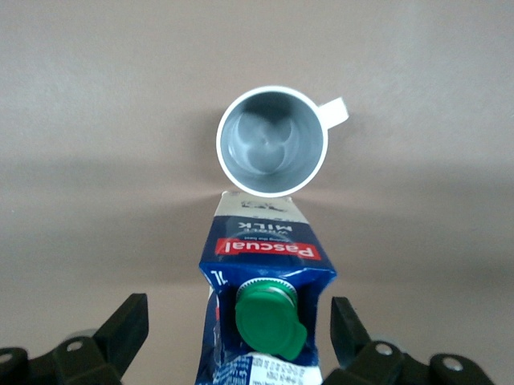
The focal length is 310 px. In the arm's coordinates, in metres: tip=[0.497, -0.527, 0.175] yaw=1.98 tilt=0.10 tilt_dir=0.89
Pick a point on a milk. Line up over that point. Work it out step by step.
Milk: at (265, 301)
Spot straight below the gripper: (239, 313)
Offset right in the picture ≈ 0.012 m
Offset up in the picture ≈ 0.018 m
Picture right, in the arm's axes = (cos(yaw), sin(yaw)) = (cos(1.98), sin(1.98)) = (-0.398, 0.917)
Picture up, in the arm's axes = (-sin(yaw), cos(yaw)) = (-0.917, -0.398)
Move = offset right × picture right + offset up × picture up = 0.012 × (-0.398, 0.917) + 0.018 × (-0.917, -0.398) = (-0.021, 0.004) m
Target = tip + move = (0.497, -0.527) + (-0.021, 0.004) = (0.476, -0.523) m
Distance to move = √((-0.021)² + 0.004²) = 0.021 m
Lined up to begin with (within 0.02 m)? 0.021 ≥ 0.02, so no
